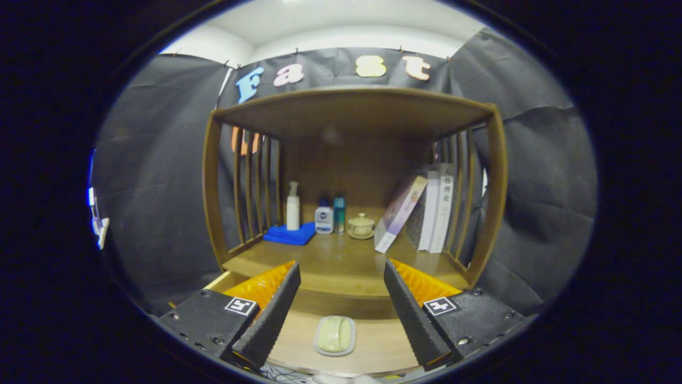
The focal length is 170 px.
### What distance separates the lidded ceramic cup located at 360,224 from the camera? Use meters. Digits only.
0.505

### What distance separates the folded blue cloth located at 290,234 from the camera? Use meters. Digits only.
0.480

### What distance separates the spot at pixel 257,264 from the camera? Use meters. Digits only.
0.325

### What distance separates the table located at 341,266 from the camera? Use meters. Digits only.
0.351

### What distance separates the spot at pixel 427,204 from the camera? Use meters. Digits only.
0.386

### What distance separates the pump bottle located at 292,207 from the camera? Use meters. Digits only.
0.554

